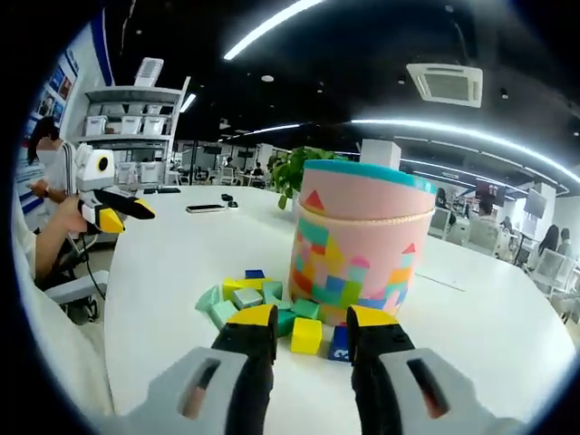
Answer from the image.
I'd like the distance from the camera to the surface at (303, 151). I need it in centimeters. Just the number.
61.2
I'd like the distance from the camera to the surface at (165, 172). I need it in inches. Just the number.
65.7
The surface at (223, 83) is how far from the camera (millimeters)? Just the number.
2818
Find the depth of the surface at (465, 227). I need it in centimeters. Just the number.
209.8
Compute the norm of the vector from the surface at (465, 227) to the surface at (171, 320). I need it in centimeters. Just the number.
320.2
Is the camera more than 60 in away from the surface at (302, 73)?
Yes
